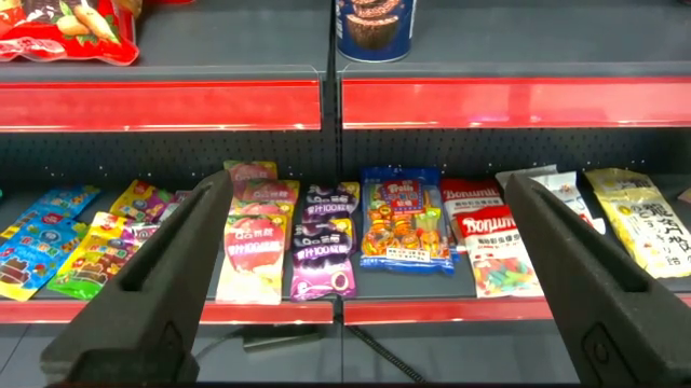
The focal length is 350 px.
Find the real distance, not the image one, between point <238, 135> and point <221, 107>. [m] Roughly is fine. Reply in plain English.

Taking depth into account, point <238, 135> and point <221, 107> are 0.42m apart.

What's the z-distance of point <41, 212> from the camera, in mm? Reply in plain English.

From the viewpoint of this photo, point <41, 212> is 737mm away.

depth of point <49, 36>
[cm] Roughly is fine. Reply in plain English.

Point <49, 36> is at a depth of 30cm.

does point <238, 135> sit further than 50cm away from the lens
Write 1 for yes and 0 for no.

1

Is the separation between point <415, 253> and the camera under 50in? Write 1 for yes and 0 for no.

1

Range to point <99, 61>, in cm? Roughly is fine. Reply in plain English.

The camera sees point <99, 61> at a depth of 31cm.

